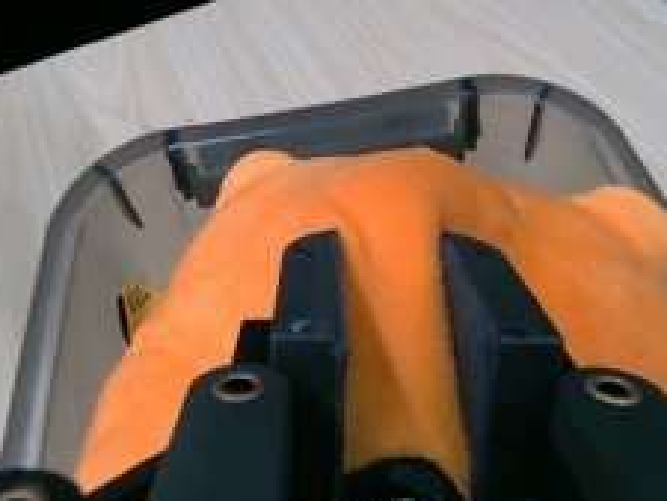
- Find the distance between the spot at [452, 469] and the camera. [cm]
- 7.7 cm
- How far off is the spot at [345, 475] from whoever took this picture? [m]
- 0.076 m
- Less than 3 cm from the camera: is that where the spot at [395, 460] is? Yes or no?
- No
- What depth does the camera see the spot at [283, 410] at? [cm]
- 6.4 cm
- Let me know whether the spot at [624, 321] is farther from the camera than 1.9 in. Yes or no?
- Yes
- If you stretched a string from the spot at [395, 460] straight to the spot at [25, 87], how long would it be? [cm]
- 44.1 cm
